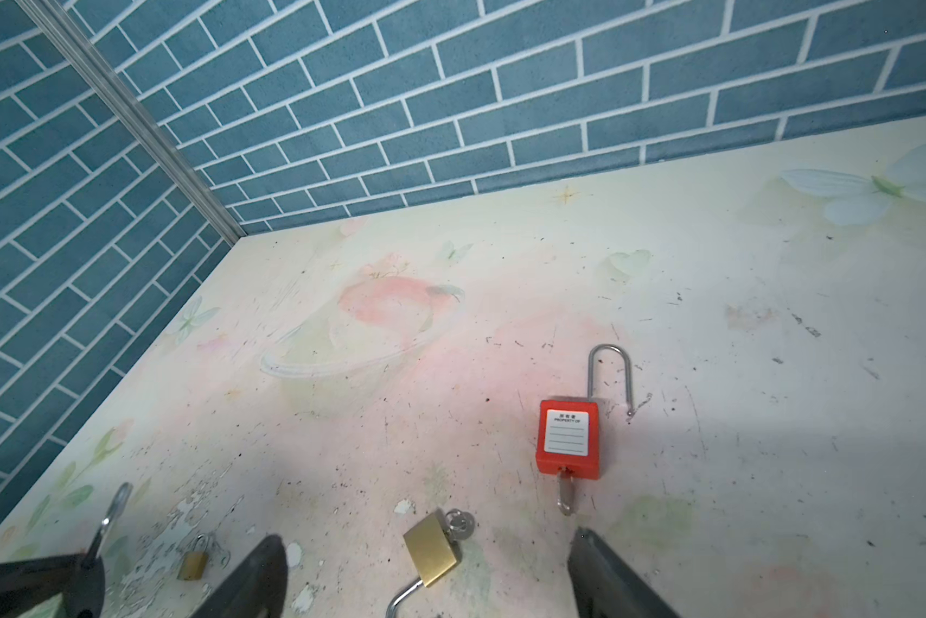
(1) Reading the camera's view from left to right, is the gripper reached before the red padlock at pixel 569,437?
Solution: yes
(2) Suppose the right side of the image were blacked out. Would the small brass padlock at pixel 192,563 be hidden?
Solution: no
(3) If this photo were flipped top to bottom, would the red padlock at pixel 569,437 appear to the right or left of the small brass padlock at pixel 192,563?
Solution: right
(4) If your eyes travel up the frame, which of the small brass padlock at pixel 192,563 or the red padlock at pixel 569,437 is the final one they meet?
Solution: the red padlock
